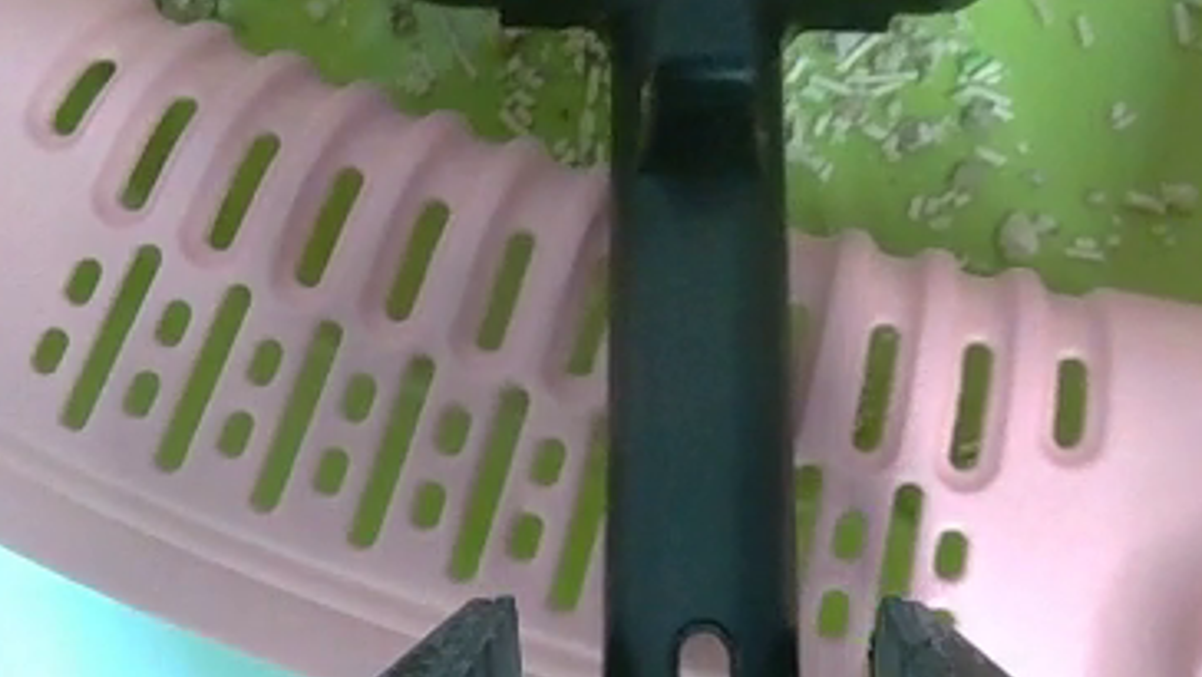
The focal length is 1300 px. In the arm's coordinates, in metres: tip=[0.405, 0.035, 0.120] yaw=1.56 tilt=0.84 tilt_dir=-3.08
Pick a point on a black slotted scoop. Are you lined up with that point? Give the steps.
Black slotted scoop: pixel (698, 513)
Where the gripper would land if lowered vertically: (694, 633)
Error right in the image ≈ 0.001 m
Error up in the image ≈ 0.014 m
Image right, in the arm's axes = (cos(yaw), sin(yaw)) = (cos(1.56), sin(1.56)) = (0.011, 1.000)
Image up, in the arm's axes = (-sin(yaw), cos(yaw)) = (-1.000, 0.011)
Move = error right × image right + error up × image up = 0.001 × (0.011, 1.000) + 0.014 × (-1.000, 0.011) = (-0.014, 0.001) m
New position = tip + move = (0.405, 0.035) + (-0.014, 0.001) = (0.391, 0.036) m
Distance to move = √((-0.014)² + 0.001²) = 0.014 m
Lined up (within 0.02 m)? 0.014 < 0.02, so yes
